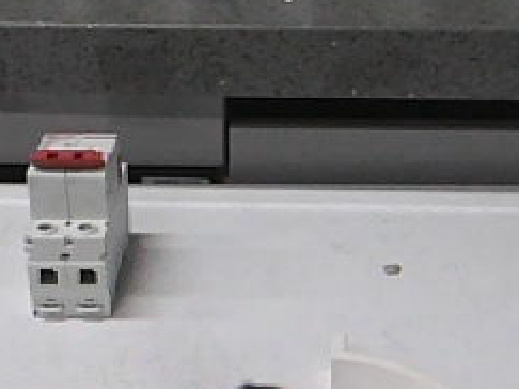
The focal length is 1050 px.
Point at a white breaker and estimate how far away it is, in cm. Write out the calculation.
Position in the image: (77, 178)
Edge pixels: (75, 133), (75, 317)
Apparent size = 317 - 133 = 184 px
Actual size ≈ 8.4 cm
Depth = focal length · actual size / apparent size = 1050 · 8.4 / 184 = 47.9 cm
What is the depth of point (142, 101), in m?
0.576
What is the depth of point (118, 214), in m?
0.495
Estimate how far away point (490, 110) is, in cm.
58.7
